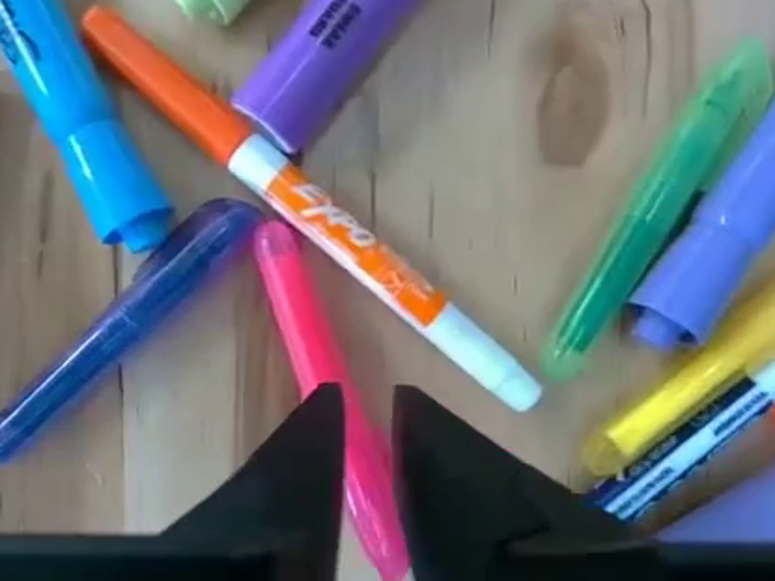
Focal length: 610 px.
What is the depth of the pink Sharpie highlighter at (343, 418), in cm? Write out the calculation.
Physical size ~ 8.8 cm
Opposite edges: (268, 223), (404, 573)
Size in the image = sqrt((404 - 268)**2 + (573 - 223)**2) = 375 px
Depth = focal length * physical size / size in the image = 610 * 8.8 / 375 = 14.3 cm
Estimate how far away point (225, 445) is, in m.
0.146
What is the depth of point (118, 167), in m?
0.131
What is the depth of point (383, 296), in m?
0.137
